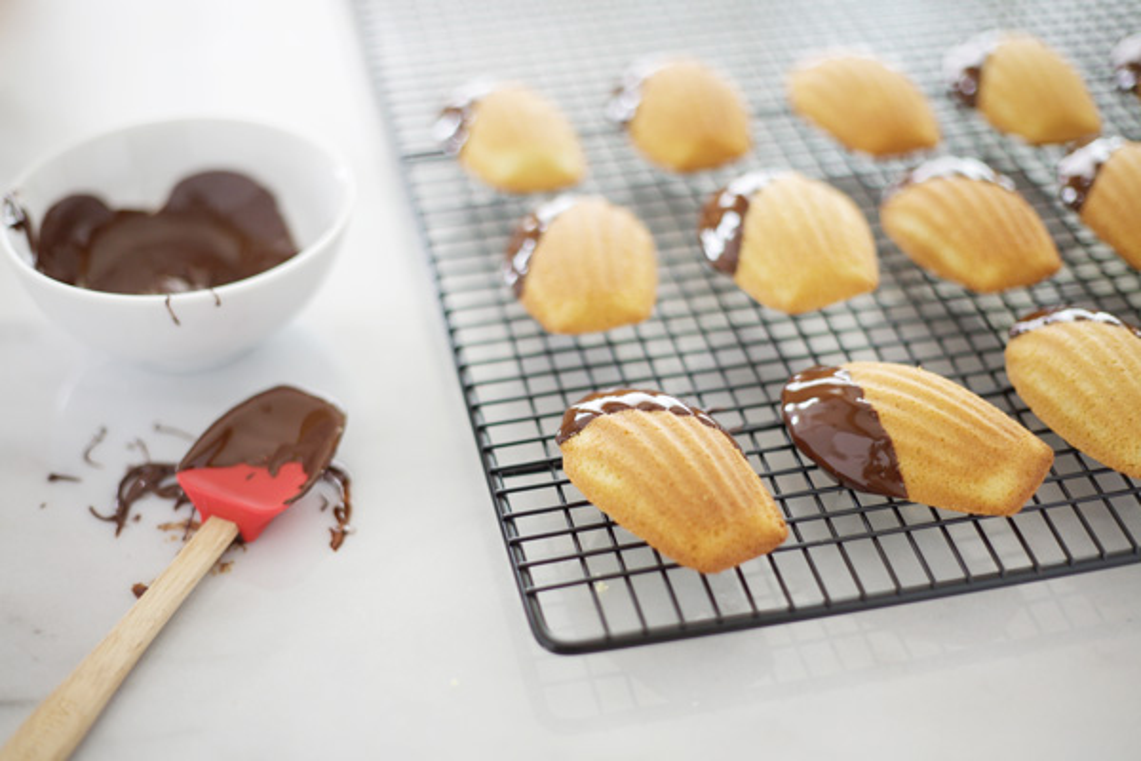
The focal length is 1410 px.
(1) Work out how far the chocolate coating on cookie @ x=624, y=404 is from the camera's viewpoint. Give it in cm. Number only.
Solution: 38.2
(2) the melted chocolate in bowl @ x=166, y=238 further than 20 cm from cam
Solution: Yep
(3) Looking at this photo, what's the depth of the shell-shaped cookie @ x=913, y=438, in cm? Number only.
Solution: 37.5
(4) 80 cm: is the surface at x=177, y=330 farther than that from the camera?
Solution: Nope
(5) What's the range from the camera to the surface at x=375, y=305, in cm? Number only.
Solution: 46.2
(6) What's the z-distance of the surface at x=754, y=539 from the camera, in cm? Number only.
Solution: 35.6
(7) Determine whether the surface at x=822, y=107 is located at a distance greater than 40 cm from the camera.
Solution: Yep
